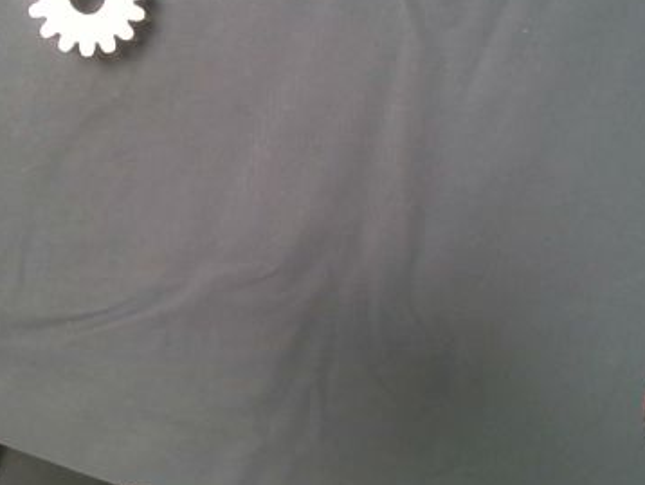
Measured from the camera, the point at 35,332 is 351 mm away.
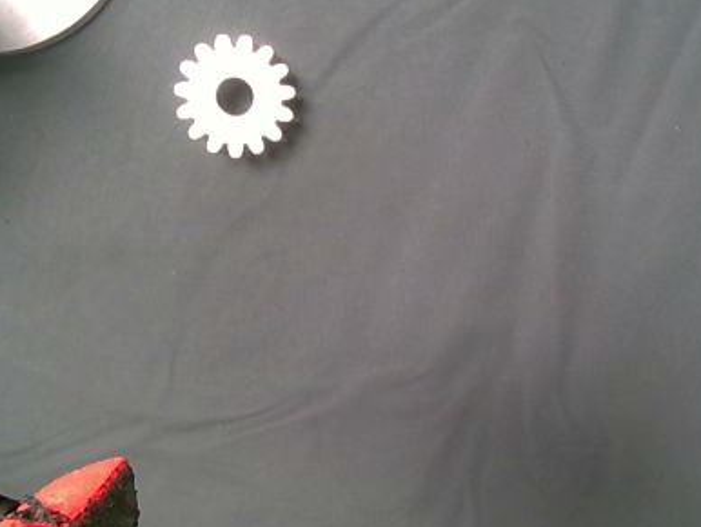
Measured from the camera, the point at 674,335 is 354 mm away.
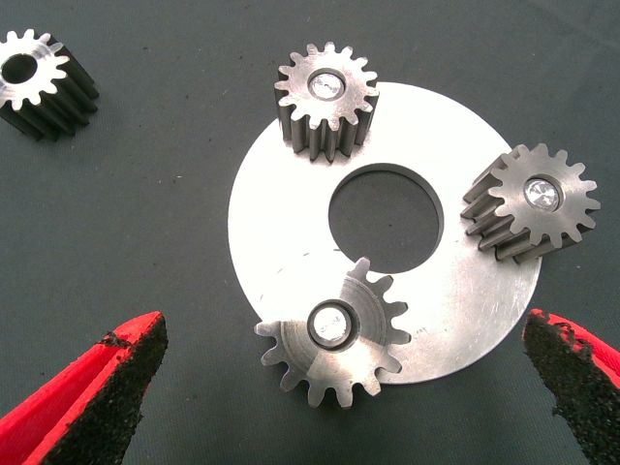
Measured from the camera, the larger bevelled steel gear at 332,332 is 122 mm away.
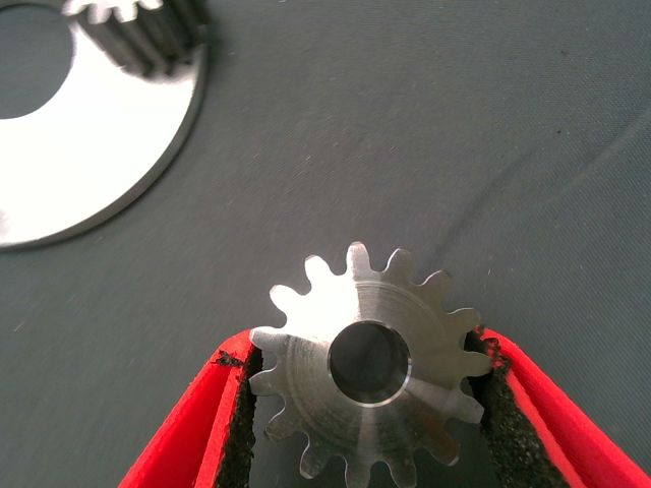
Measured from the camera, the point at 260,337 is 77 mm away.
